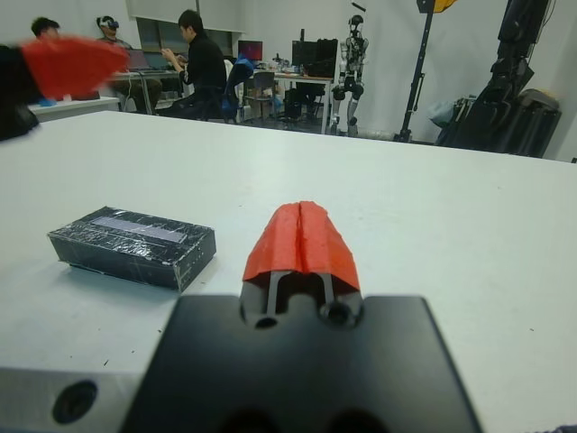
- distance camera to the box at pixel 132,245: 0.202 m.
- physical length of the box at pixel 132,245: 0.120 m.
